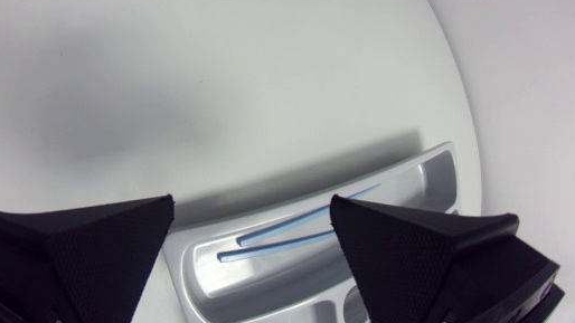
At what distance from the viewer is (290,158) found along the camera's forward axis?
0.238m

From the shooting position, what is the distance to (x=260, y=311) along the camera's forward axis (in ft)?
0.584

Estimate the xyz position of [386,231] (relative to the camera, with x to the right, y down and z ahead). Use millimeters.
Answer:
(29, 21, 68)

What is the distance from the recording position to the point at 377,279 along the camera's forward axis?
72mm

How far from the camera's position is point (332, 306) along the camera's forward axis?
0.200m

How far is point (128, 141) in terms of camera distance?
17.0 cm

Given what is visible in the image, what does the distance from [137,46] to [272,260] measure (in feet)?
0.745

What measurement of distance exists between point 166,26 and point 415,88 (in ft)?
1.202

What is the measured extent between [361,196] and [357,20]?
241 mm

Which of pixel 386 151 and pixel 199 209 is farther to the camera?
pixel 386 151

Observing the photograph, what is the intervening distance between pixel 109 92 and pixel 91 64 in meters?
0.033

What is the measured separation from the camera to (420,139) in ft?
1.162

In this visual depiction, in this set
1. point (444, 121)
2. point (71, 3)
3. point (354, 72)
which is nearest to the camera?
point (71, 3)

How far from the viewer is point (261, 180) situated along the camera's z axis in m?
0.222

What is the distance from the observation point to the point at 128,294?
6.3cm

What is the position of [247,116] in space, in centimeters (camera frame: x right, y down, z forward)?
(-3.5, -4.0, 22.1)

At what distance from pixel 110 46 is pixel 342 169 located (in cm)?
25.8

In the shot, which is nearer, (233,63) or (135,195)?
(135,195)

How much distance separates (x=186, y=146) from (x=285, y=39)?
0.508 feet

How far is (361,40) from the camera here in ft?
1.025

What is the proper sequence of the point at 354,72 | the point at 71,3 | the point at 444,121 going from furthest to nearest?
the point at 444,121 > the point at 354,72 > the point at 71,3

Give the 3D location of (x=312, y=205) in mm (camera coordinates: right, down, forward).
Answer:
(20, 33, 193)

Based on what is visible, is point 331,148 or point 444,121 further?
point 444,121
